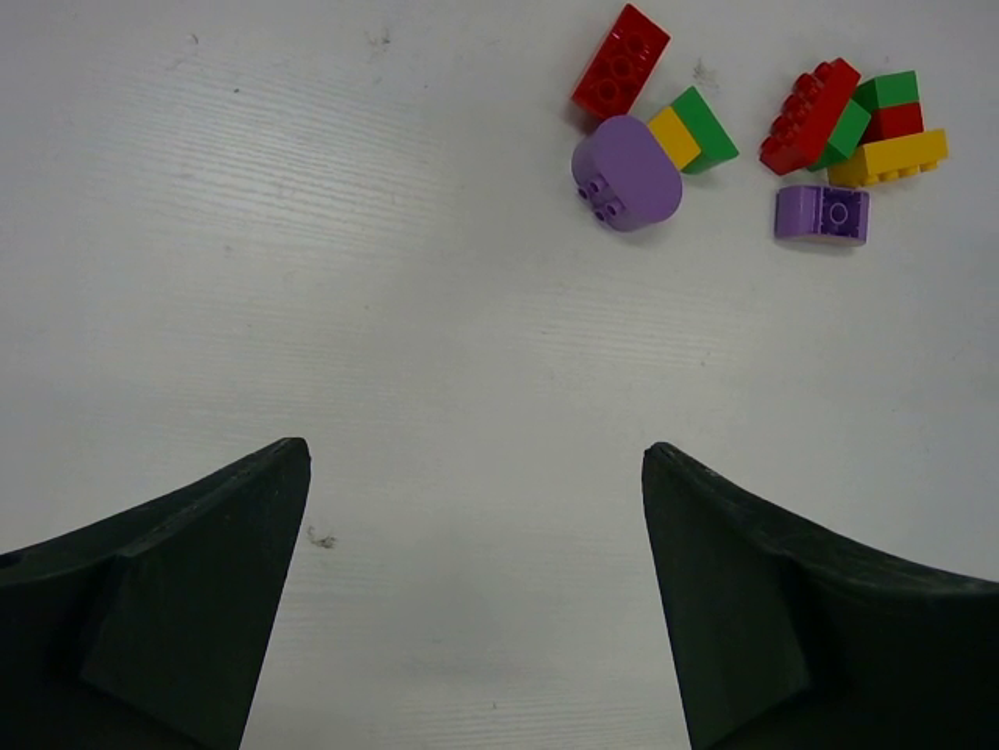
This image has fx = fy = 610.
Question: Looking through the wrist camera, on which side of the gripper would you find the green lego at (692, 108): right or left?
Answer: Right.

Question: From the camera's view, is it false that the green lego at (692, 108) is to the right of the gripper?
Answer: No.

